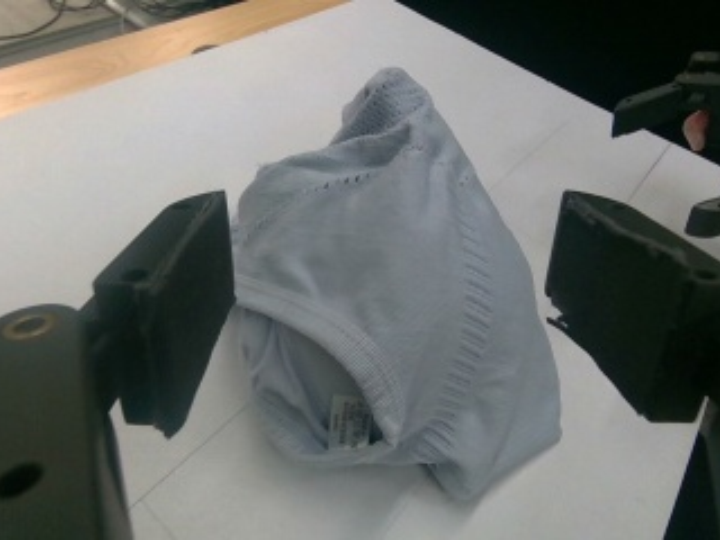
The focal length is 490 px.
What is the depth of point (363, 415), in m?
0.212
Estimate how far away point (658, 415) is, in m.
0.085
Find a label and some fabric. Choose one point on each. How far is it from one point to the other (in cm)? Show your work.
Label: pixel (352, 419), depth ≈ 21.3 cm
Fabric: pixel (397, 354), depth ≈ 18.6 cm
Gap across the image ≈ 3.8 cm
Depth gap = 21.3 - 18.6 = 2.7 cm
Distance = √(gap across the image² + depth gap²) = √(3.8² + 2.7²) = 4.7 cm
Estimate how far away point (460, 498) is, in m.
0.239
